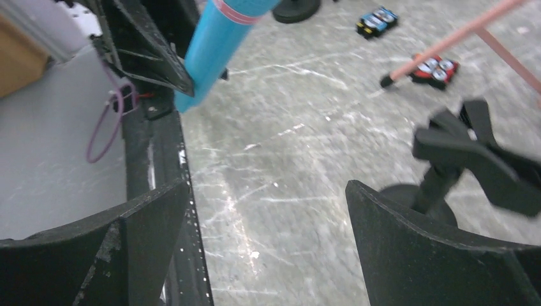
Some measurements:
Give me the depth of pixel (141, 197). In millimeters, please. 114 mm.
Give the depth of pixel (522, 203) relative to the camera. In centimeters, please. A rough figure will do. 15 cm.
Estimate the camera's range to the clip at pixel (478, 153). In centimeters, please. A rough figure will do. 16 cm.
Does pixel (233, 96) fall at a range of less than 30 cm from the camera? No.
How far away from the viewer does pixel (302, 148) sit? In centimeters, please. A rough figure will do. 45 cm.
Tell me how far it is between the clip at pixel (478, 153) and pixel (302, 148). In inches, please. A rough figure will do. 12 in.
